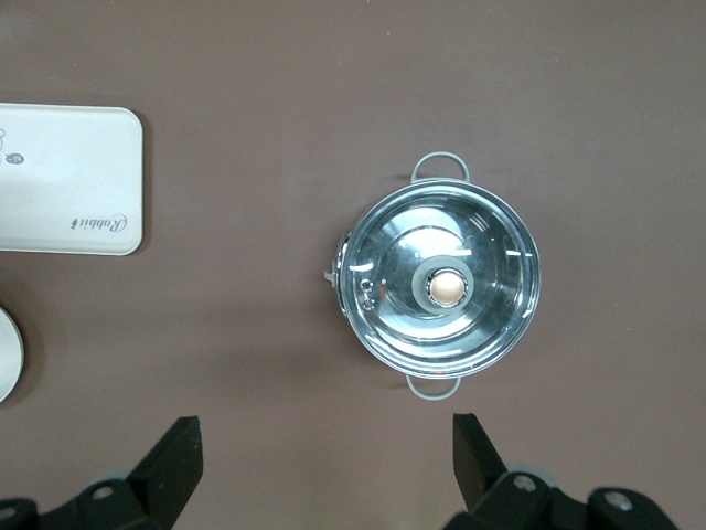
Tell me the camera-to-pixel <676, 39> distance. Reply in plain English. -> It's about 59.9 centimeters away.
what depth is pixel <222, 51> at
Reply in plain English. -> 62.3 centimeters from the camera.
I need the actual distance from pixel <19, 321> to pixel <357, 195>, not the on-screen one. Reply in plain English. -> Around 57.0 centimeters, point to point.
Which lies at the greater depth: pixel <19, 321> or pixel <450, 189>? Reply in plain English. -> Pixel <19, 321> is the more distant one.
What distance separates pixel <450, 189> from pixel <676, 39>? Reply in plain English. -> It comes to 41.9 centimeters.
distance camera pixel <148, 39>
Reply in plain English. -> Around 62.5 centimeters.
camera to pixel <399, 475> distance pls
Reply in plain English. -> Looks like 67.2 centimeters.
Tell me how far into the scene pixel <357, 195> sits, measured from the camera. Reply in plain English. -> Depth: 63.6 centimeters.
